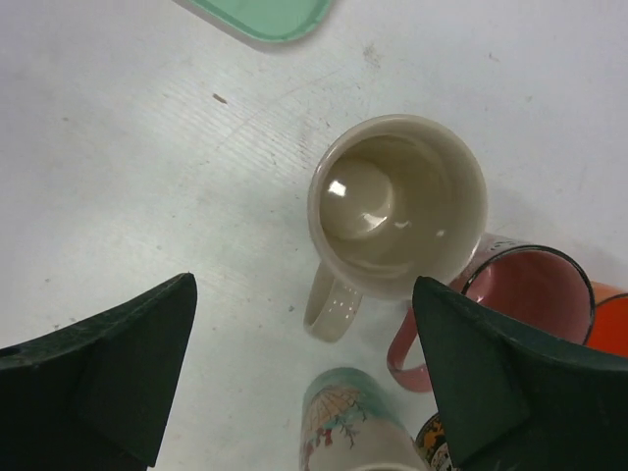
### Along the viewing direction, how far away is the upright cream mug? No need to be exact.
12 inches

### Of the spot at <52, 340> and the spot at <574, 41>, which sits deeper in the scene?
the spot at <574, 41>

